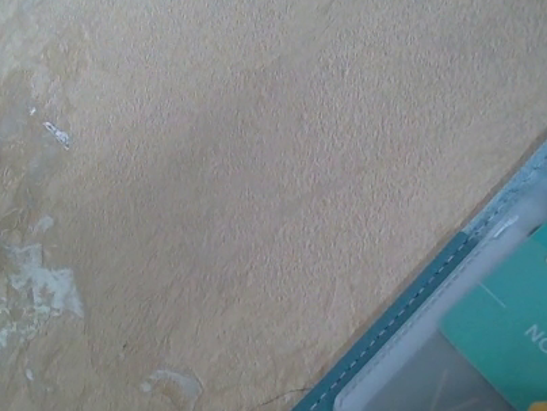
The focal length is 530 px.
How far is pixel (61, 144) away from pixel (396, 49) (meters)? Looks like 0.092 m.
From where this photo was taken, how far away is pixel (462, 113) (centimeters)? I'd say 12.1 cm.
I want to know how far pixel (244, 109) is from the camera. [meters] Looks like 0.135 m.
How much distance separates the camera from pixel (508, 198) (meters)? Around 0.109 m.
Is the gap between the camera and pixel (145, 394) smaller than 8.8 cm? No
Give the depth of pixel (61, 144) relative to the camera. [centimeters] Approximately 14.6 cm.
